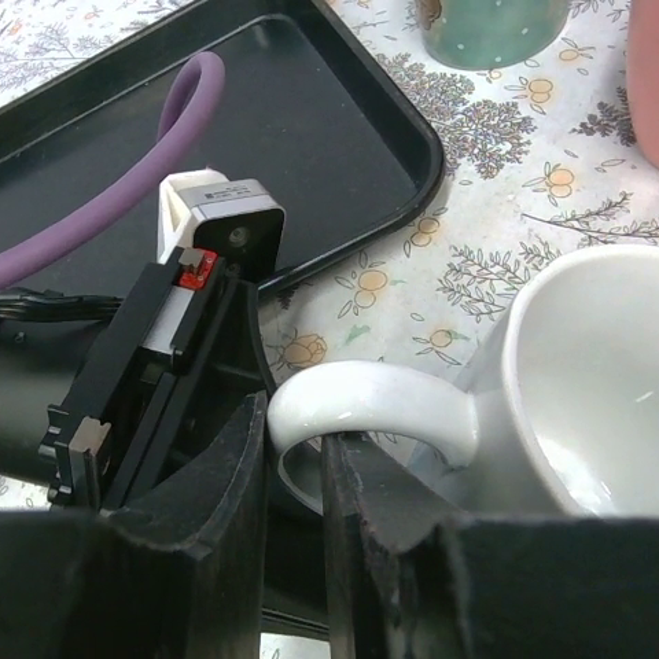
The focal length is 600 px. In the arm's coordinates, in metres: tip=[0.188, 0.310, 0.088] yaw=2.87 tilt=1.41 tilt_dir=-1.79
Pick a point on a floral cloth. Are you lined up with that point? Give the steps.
Floral cloth: pixel (552, 191)
Where the gripper would land if lowered straight down: (370, 496)
Error right in the picture ≈ 0.090 m
Error up in the picture ≈ 0.126 m
Picture right, in the arm's axes = (cos(yaw), sin(yaw)) = (cos(2.87), sin(2.87)) = (-0.963, 0.268)
Picture up, in the arm's axes = (-sin(yaw), cos(yaw)) = (-0.268, -0.963)
Move = error right * picture right + error up * picture up = 0.090 * (-0.963, 0.268) + 0.126 * (-0.268, -0.963) = (-0.120, -0.097) m
Target = tip + move = (0.188, 0.310) + (-0.120, -0.097) = (0.068, 0.213) m
Distance to move = sqrt((-0.120)^2 + (-0.097)^2) = 0.154 m
Lined up (within 0.02 m)? 0.154 >= 0.02, so no
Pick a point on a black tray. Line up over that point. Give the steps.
Black tray: pixel (319, 131)
Where the gripper would land if lowered straight down: (370, 496)
Error right in the picture ≈ -0.014 m
Error up in the picture ≈ 0.197 m
Picture right, in the arm's axes = (cos(yaw), sin(yaw)) = (cos(2.87), sin(2.87)) = (-0.963, 0.268)
Picture up, in the arm's axes = (-sin(yaw), cos(yaw)) = (-0.268, -0.963)
Move = error right * picture right + error up * picture up = -0.014 * (-0.963, 0.268) + 0.197 * (-0.268, -0.963) = (-0.039, -0.193) m
Target = tip + move = (0.188, 0.310) + (-0.039, -0.193) = (0.149, 0.117) m
Distance to move = sqrt((-0.039)^2 + (-0.193)^2) = 0.197 m
Lined up before moving (within 0.02 m)? 0.197 >= 0.02, so no
